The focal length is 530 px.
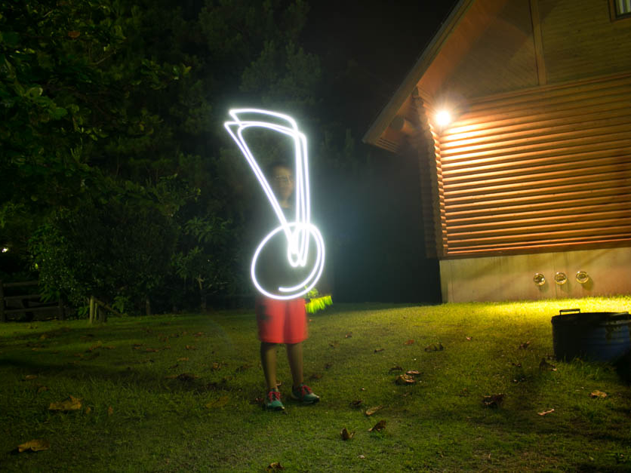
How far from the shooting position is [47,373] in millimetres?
6756

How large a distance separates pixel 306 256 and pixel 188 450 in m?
2.09

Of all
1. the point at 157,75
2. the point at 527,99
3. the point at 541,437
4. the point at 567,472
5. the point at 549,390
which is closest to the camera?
the point at 567,472

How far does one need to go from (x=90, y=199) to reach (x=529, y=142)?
1011cm

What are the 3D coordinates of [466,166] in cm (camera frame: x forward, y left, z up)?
(1186, -340, 157)

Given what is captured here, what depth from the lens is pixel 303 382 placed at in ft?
16.4

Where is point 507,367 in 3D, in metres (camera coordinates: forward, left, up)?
(5.46, -1.99, -1.36)

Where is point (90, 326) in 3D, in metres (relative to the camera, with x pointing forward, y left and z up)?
(13.23, 5.58, -2.23)

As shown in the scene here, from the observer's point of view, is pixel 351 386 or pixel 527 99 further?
pixel 527 99

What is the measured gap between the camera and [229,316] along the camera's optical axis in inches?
523

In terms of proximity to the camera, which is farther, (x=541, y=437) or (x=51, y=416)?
(x=51, y=416)

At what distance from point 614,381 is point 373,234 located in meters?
11.4

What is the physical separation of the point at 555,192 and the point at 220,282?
361 inches

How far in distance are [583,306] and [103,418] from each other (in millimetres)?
7835

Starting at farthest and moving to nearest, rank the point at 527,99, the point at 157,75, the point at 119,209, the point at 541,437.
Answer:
the point at 119,209, the point at 527,99, the point at 157,75, the point at 541,437

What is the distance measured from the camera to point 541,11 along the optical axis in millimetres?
11264

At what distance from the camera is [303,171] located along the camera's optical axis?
5540 mm

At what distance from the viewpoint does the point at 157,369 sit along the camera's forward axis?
672cm

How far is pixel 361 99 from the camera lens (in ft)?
54.2

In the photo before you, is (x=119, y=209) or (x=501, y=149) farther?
(x=119, y=209)

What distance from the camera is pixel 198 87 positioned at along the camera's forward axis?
15514 mm

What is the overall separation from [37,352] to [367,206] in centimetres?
983

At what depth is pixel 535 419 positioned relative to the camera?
395 cm
